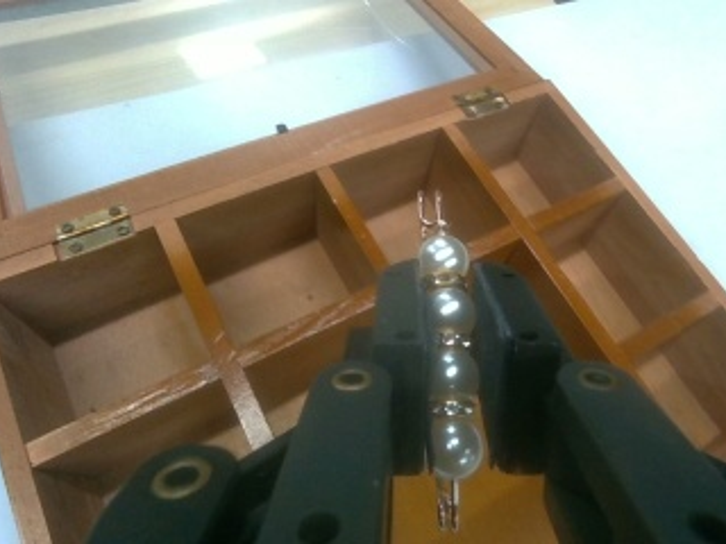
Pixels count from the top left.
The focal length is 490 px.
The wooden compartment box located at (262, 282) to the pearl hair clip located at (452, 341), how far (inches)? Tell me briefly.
Best guess: 6.2in.
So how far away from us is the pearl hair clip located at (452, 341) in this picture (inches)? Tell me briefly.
Depth: 3.5in.
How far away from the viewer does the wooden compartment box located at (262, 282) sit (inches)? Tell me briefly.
About 9.1in.
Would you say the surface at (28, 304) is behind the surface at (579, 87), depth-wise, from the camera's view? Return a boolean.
false
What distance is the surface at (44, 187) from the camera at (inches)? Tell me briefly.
It's roughly 9.2in from the lens.
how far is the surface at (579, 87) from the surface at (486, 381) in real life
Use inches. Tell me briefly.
Around 11.8in, point to point.
